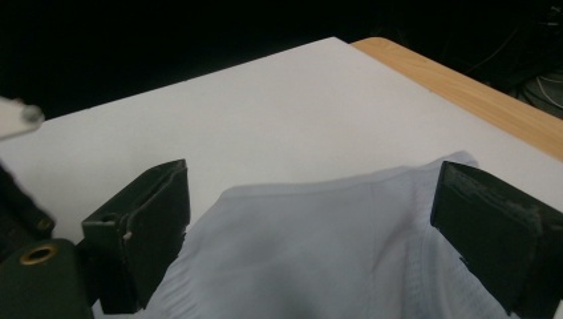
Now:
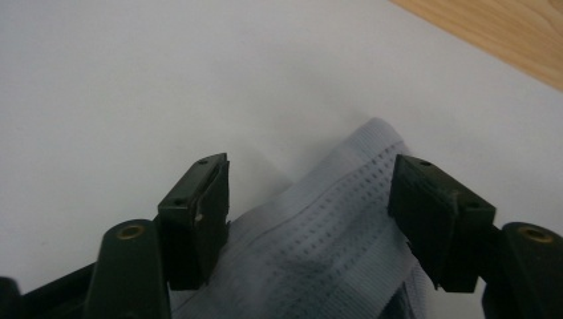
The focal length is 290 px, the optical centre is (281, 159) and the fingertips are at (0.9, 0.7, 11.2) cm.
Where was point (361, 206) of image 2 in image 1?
[455, 178]
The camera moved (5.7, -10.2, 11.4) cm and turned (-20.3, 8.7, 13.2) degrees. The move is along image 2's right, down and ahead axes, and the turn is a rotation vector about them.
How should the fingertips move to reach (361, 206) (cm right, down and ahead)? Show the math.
Same point in image 1: (455, 178)
Lens distortion: small
Without the rotation = (455, 178) rotated by (20.3, -8.7, -13.2) degrees = (396, 40)
Disparity in y = 40 − 206 = -166 px
Pixels from centre = 40 − 159 = -119 px
Depth = (focal length × move down − pixels from centre × move ahead) / disparity = (290 × (-10.2) − (-119) × 11.4) / (-166) = (-2958 − (-1356.6)) / (-166) = -1601.4 / (-166) = 9.6 cm
Right of the camera = (x − centre x) × depth / focal length = (361 − 281) × 9.6 / 290 = 2.6 cm
Down from the camera = (y − centre y) × depth / focal length = (206 − 159) × 9.6 / 290 = 1.6 cm
Offset = (right, down, depth) − fingertips = (2.6, 1.6, 9.6) − (0.9, 0.7, 11.2) = (1.7, 0.9, -1.6) cm
Between the fingers? yes
